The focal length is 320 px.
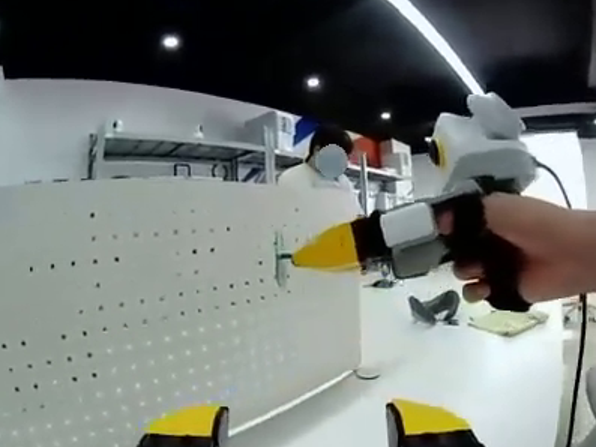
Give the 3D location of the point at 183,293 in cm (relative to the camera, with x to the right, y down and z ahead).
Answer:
(-14.3, 8.5, 37.1)

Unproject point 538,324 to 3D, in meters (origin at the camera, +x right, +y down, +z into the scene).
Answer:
(0.711, 0.276, 0.702)

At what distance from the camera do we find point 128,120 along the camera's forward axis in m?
2.50

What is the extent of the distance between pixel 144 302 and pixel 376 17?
10.398 ft

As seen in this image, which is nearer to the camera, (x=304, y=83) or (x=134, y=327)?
(x=134, y=327)

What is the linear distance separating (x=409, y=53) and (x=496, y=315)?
333.0cm

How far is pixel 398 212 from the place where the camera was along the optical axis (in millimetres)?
181

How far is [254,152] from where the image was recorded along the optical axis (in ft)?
9.49

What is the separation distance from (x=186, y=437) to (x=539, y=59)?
4448mm

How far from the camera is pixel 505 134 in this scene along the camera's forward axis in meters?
0.19

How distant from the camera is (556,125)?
3834 millimetres

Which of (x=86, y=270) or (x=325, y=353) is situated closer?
(x=86, y=270)

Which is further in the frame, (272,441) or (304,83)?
(304,83)

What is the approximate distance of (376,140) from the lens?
5248 millimetres

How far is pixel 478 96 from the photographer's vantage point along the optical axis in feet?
0.62

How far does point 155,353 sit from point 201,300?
0.09 meters

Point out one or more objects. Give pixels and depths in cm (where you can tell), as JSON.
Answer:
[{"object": "hook", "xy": [281, 257]}, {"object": "pegboard", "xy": [114, 326], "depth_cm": 30.5}, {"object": "mask", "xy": [328, 171]}]

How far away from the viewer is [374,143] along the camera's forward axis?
5074 millimetres
